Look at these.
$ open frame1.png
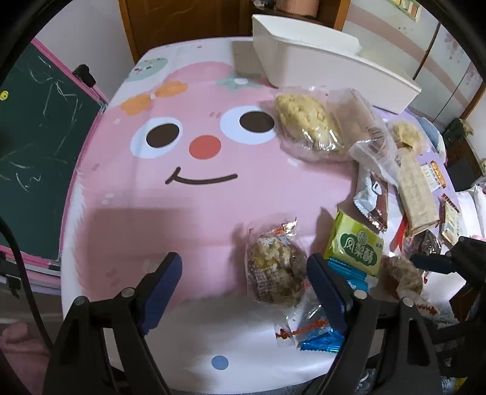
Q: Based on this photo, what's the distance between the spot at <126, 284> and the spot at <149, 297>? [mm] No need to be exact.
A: 91 mm or so.
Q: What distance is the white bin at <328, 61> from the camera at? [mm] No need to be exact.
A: Its depth is about 175 mm.
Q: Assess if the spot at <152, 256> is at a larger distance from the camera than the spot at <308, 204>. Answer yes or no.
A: no
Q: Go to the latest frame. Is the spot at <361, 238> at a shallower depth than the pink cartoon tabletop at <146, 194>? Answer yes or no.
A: yes
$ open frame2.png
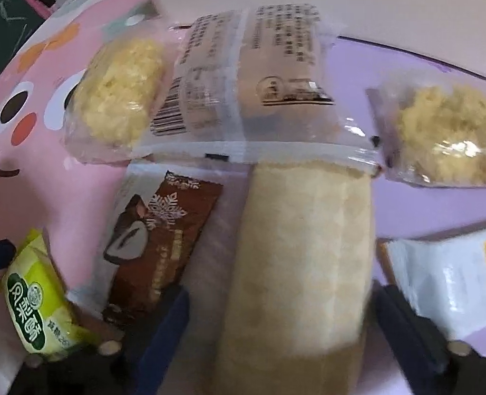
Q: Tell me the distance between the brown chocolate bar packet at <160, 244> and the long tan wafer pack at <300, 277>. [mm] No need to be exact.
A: ~64 mm
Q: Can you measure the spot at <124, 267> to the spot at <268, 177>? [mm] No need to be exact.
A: About 79 mm apart.
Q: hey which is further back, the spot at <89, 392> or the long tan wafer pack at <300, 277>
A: That's the long tan wafer pack at <300, 277>.
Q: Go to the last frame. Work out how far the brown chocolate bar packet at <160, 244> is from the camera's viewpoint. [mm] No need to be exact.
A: Roughly 128 mm.
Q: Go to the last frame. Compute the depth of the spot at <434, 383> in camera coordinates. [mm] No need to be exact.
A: Its depth is about 54 mm.
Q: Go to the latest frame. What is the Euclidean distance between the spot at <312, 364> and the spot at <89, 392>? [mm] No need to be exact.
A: Roughly 73 mm.
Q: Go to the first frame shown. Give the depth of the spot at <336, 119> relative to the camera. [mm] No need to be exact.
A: Estimated at 179 mm.
